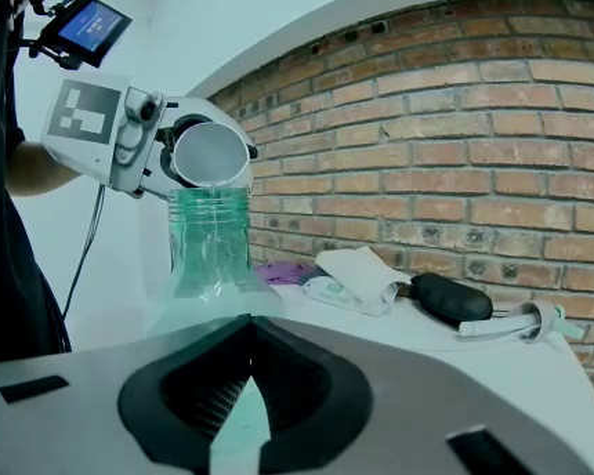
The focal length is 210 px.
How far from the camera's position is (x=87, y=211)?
851 millimetres

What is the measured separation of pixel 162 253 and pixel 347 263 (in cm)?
123.1

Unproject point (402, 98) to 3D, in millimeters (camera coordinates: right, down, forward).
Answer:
(263, -313, 417)

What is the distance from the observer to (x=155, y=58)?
0.777 m

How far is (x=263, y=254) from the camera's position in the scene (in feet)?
2.409

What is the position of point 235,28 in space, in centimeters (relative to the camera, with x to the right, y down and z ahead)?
(-16.2, -67.0, 45.2)

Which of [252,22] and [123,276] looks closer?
[252,22]

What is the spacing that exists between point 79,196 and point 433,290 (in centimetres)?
161.5

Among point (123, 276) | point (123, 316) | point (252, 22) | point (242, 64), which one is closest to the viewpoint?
point (123, 316)

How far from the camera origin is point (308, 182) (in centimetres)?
59.3

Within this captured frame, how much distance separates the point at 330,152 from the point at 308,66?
0.938ft

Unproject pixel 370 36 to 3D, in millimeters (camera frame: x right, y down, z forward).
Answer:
(226, -513, 405)

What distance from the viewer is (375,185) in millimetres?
497

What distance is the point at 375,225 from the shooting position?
51.3 cm

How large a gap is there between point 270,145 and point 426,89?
473 mm

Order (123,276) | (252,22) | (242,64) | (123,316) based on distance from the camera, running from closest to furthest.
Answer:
(123,316)
(252,22)
(242,64)
(123,276)

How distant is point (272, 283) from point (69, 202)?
1.286 metres

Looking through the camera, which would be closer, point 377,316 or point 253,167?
point 377,316

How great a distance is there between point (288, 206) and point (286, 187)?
61mm

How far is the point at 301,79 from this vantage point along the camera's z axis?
1.760 ft

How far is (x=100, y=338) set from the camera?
257 mm

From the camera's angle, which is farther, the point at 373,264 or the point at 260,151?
the point at 260,151

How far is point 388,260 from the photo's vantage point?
0.506m
